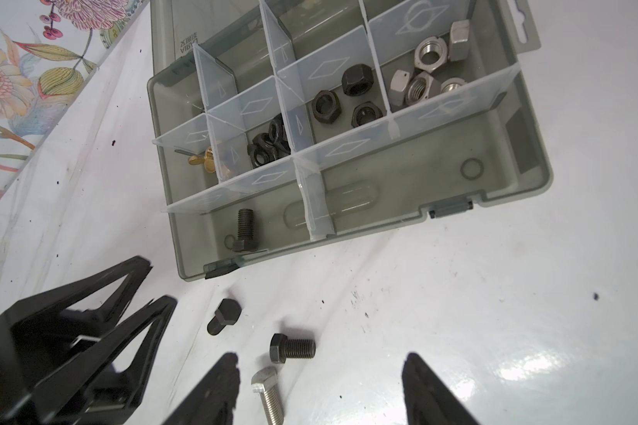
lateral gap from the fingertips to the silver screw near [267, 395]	left: 5.2cm
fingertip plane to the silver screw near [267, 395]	9.4cm
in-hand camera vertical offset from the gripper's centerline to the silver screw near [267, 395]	down: 16.7cm
